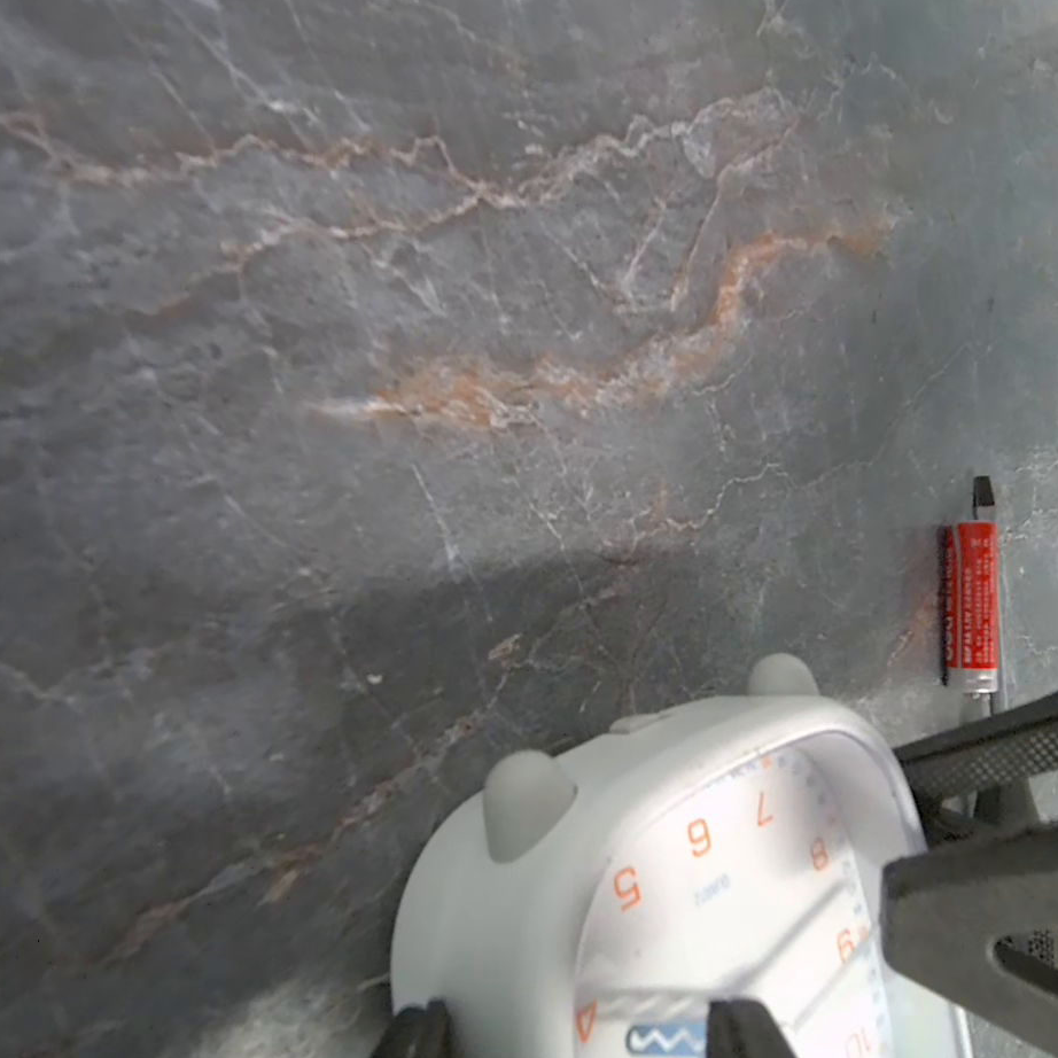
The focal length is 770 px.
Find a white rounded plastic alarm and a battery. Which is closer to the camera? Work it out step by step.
White rounded plastic alarm: at (752, 794), depth: about 13.5 cm
Battery: at (973, 541), depth: about 23.0 cm
Comparison: 13.5 < 23.0
Answer: white rounded plastic alarm
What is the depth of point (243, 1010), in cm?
10.3
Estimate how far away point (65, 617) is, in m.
0.09
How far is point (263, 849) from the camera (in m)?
0.10
